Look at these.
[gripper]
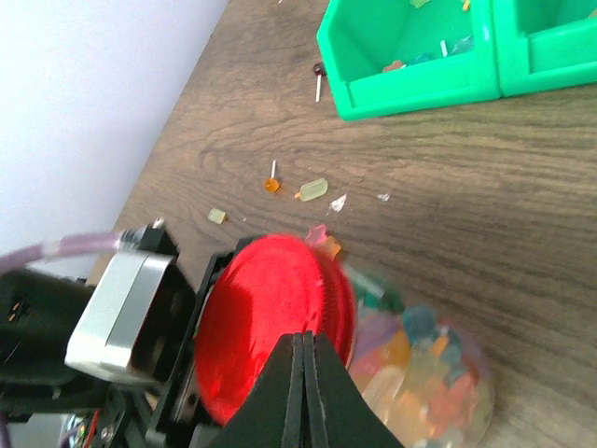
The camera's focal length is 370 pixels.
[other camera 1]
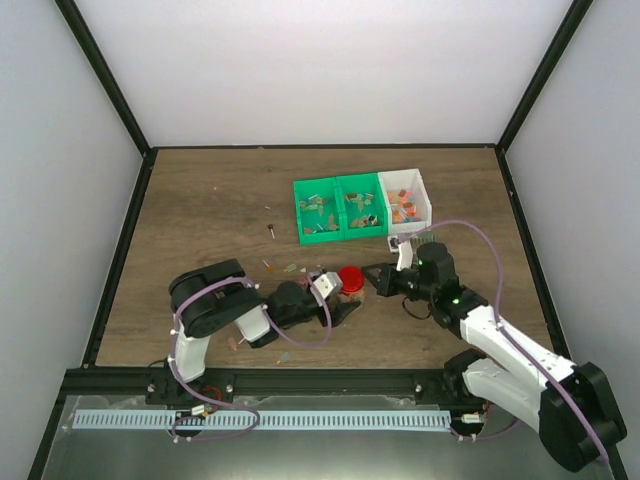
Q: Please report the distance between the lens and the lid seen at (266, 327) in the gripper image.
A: Maybe 4.9 in.
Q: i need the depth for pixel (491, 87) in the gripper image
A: 8.1 in, roughly.
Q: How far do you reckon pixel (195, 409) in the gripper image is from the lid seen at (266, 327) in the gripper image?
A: That's roughly 2.9 in.
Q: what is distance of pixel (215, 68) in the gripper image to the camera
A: Around 24.1 in.
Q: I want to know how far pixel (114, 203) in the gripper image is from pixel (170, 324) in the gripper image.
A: Roughly 25.1 in.
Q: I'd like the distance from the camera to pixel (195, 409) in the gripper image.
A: The camera is 6.6 in from pixel (195, 409) in the gripper image.
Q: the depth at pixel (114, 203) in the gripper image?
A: Looks like 27.8 in.
